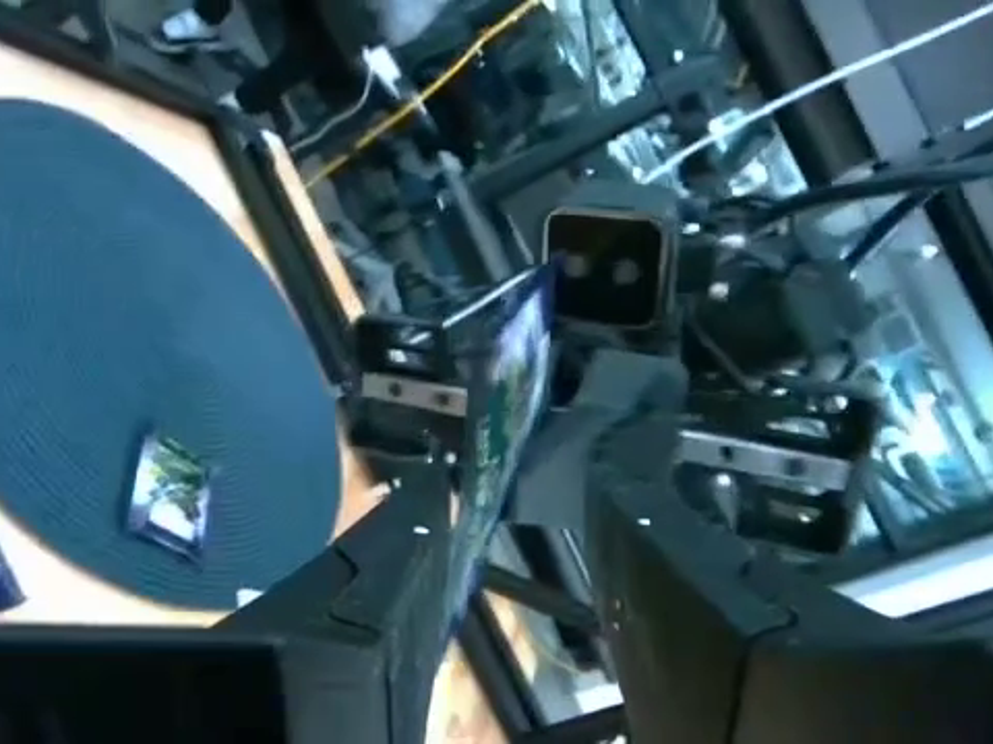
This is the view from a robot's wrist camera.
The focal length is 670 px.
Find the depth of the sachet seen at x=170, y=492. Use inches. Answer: 16.0 inches
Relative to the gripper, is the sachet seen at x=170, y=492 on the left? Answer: Yes
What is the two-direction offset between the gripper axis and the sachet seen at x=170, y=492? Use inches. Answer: Left 6.9 inches; down 5.9 inches
